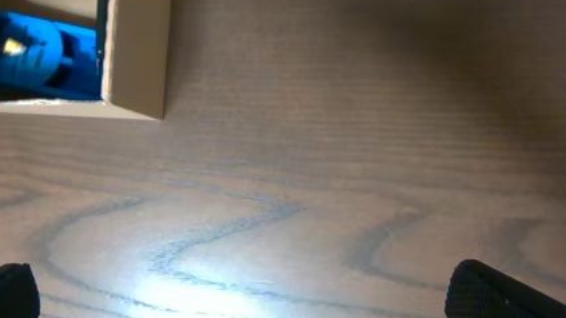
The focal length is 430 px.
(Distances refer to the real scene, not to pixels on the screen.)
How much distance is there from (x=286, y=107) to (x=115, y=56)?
0.432ft

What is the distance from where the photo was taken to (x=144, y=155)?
312 mm

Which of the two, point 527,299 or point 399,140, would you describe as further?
point 399,140

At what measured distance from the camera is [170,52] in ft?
1.025

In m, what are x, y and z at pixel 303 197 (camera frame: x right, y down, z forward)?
(0.014, 0.026, 0.311)

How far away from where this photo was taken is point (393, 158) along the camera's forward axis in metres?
0.311

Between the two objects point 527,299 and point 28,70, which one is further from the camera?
point 28,70

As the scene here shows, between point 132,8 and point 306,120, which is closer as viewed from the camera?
point 132,8

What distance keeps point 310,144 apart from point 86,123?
0.168 meters

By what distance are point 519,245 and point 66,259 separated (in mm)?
320

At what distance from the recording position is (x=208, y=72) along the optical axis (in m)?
0.312

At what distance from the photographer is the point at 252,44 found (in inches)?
12.29

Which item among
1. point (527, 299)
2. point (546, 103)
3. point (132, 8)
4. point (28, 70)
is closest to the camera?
point (527, 299)

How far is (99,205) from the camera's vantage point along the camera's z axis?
312mm

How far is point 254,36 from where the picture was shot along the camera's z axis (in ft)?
1.025

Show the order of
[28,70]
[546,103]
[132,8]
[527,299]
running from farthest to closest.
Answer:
[546,103] > [28,70] > [132,8] > [527,299]

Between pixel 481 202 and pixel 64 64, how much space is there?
11.93 inches

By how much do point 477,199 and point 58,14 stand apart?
1.098ft

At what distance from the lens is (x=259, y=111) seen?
1.023 ft

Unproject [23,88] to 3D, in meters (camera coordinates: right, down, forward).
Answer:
(-0.183, -0.049, 0.286)

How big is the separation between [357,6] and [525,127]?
142 millimetres

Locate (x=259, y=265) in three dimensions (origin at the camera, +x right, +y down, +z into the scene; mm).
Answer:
(-17, 75, 311)

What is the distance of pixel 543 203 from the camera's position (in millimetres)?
310
